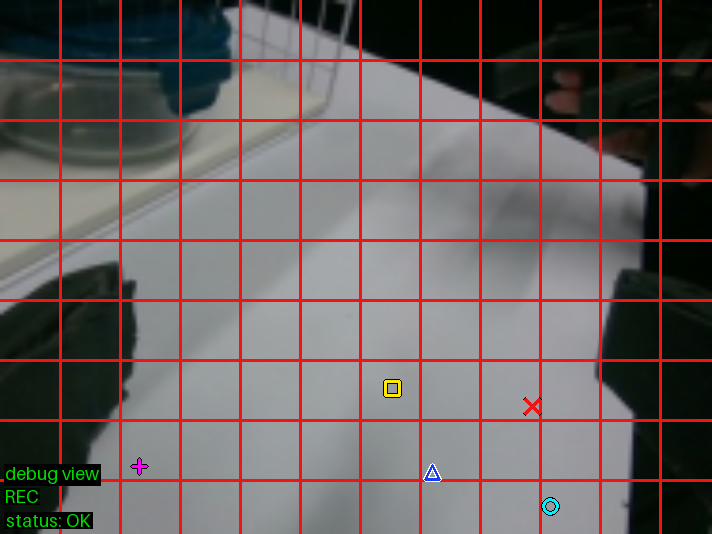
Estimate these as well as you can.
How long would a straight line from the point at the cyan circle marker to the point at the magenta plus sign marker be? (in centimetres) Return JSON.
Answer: {"answer_cm": 15.8}
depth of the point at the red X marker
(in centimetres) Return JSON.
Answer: {"answer_cm": 23.3}
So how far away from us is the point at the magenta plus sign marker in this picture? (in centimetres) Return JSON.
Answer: {"answer_cm": 16.3}
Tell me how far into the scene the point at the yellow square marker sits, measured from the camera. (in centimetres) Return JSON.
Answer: {"answer_cm": 21.8}
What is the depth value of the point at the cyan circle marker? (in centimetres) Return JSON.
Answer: {"answer_cm": 19.6}
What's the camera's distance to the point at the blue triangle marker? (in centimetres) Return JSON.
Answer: {"answer_cm": 19.3}
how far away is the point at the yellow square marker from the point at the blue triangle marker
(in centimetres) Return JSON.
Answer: {"answer_cm": 4.0}
